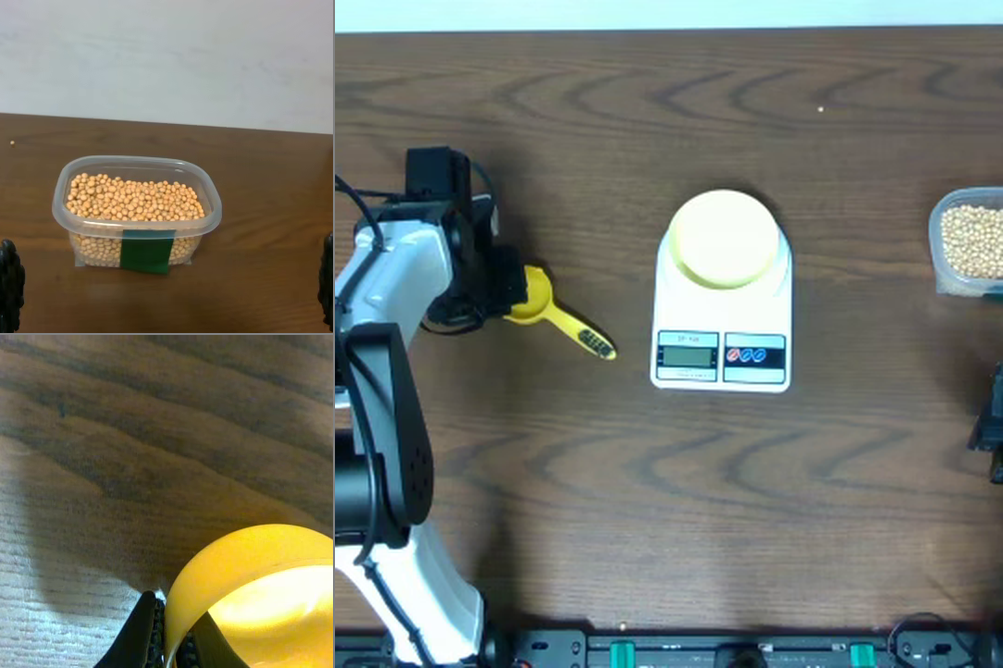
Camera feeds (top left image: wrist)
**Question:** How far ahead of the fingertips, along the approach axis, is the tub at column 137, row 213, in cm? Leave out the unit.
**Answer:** 17.5

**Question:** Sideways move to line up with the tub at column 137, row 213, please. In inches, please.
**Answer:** left 1.1

